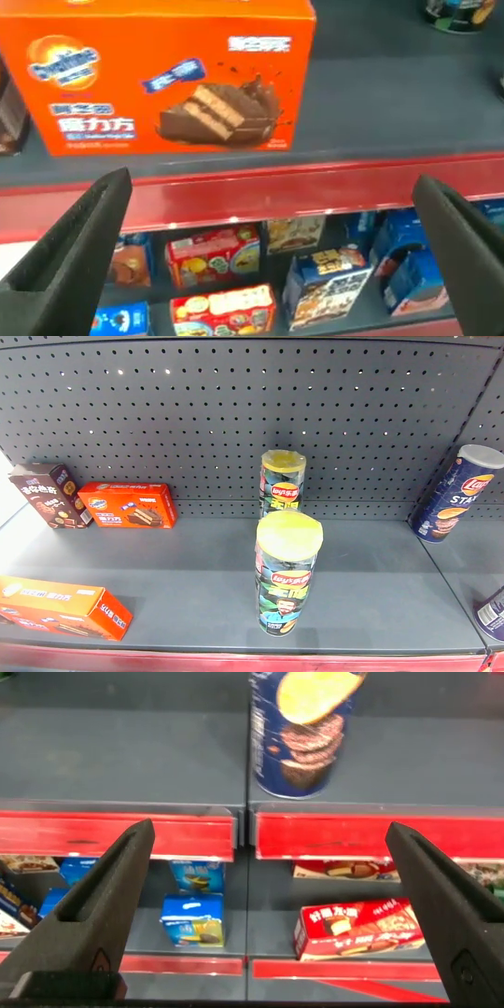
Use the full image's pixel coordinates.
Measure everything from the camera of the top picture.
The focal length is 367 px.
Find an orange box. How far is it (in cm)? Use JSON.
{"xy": [148, 72], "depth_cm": 19.8}
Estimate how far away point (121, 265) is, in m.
0.544
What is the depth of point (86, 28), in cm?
17.9
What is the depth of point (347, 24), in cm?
37.8
